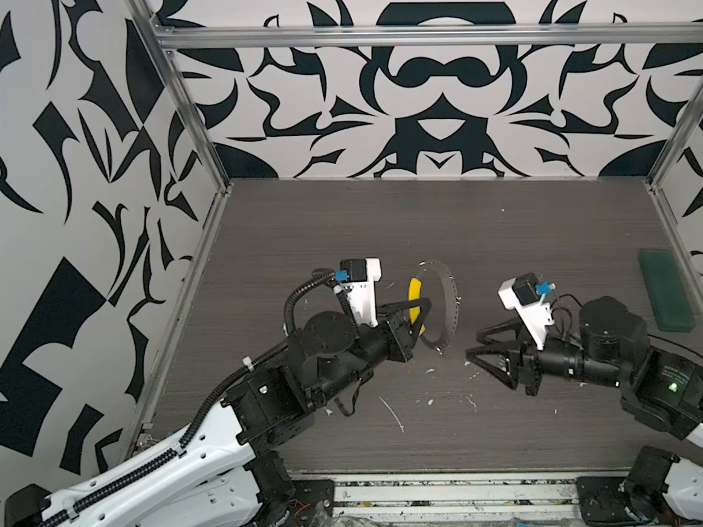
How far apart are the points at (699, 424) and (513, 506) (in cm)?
40.8
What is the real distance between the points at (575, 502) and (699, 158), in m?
0.822
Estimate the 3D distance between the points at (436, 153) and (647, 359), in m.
0.787
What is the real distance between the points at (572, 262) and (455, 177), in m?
0.386
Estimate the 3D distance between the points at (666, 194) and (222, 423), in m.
1.217
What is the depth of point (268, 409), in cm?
50.6
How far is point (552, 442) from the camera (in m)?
0.823
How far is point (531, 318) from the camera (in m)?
0.586
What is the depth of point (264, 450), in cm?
52.5
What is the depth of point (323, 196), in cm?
122.0
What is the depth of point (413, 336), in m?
0.628
